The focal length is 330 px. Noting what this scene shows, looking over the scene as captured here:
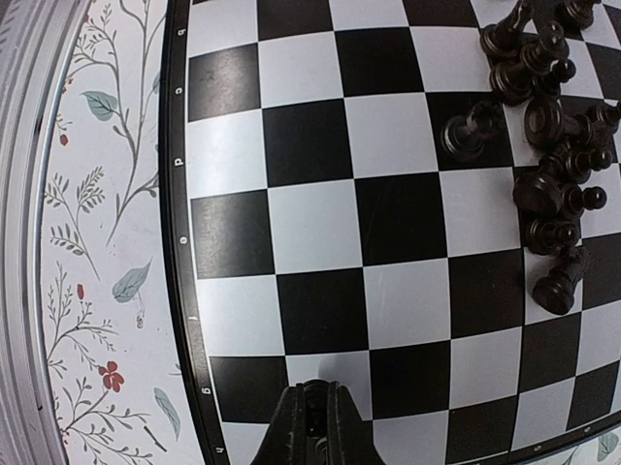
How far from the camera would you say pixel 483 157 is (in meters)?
0.112

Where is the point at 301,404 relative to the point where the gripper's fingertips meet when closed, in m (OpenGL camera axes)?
(-0.004, 0.005, 0.012)

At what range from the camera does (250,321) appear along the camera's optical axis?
120 millimetres

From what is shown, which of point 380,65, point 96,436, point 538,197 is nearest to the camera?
point 538,197

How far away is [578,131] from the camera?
9.8cm

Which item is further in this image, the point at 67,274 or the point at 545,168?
the point at 67,274

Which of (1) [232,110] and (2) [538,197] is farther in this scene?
(1) [232,110]

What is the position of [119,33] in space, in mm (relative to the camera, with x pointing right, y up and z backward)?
(-113, 115, -147)

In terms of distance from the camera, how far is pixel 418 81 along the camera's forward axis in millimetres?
115

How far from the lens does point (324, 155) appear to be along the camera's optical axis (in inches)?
4.64

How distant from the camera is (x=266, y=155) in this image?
0.394ft

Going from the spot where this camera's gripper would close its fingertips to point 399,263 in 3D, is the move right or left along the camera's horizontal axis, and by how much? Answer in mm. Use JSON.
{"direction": "right", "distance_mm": 30}

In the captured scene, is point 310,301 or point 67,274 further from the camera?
point 67,274

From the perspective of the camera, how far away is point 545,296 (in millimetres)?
101

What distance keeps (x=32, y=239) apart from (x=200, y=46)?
5.96 inches

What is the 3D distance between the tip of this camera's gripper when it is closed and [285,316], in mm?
35

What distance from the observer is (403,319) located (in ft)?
0.377

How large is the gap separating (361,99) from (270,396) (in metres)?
0.121

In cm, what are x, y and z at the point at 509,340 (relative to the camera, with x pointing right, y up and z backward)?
(7.9, -4.4, -11.1)

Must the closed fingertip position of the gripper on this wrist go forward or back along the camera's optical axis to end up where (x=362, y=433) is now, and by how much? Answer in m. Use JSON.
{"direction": "back", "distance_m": 0.027}

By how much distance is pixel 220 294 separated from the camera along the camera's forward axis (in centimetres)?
12.1

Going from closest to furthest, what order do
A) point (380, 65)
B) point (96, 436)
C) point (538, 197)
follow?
point (538, 197), point (380, 65), point (96, 436)

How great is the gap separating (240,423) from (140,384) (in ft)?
0.207

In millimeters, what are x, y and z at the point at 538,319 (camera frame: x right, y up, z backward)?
(92, -36, -109)

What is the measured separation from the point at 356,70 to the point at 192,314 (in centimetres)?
11.5

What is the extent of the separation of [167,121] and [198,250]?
56 mm
